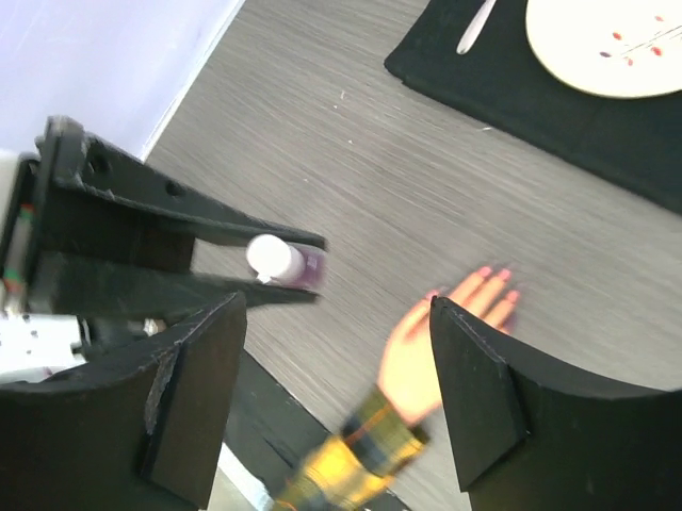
Is the bottle at (290, 265) sitting left or right of the fingertips? Return JSON. -> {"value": "left"}
How far ahead along the tool axis is the bottle at (290, 265) from the TCP (inches)? Return JSON. -> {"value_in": 1.0}
